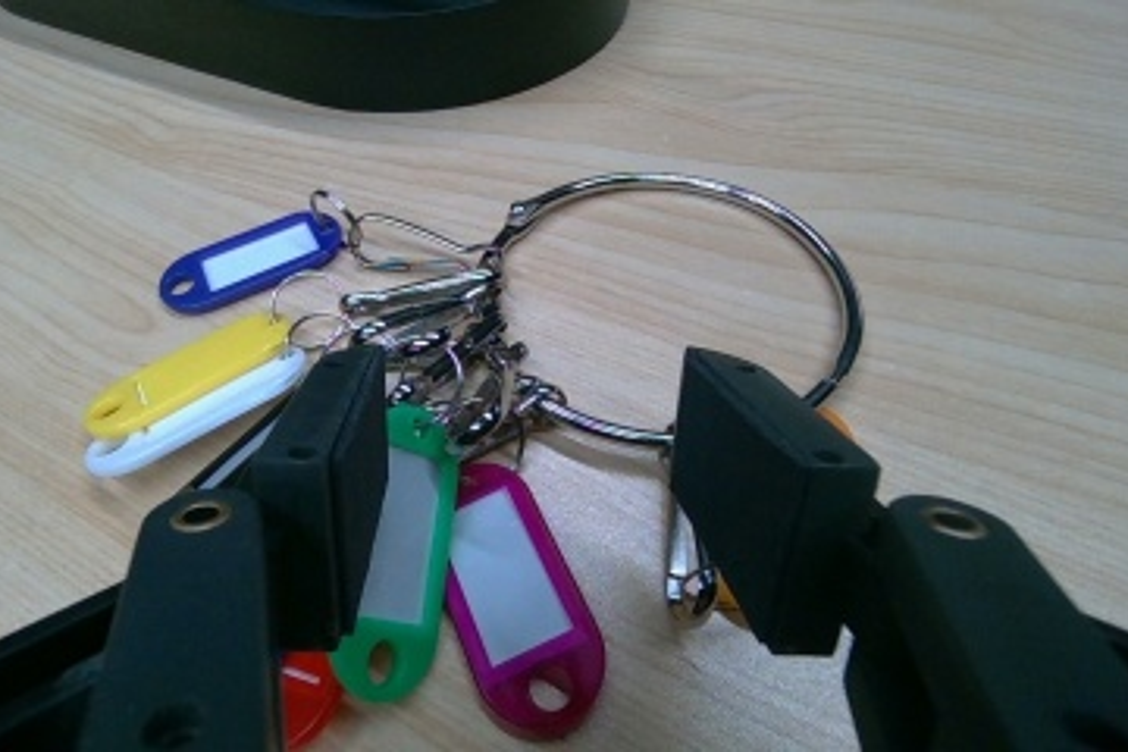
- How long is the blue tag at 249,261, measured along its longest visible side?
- 4.7 cm
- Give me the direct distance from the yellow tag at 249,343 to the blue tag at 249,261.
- 3.2 cm
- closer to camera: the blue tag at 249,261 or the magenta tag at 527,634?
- the magenta tag
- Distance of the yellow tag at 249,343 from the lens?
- 14.9 cm
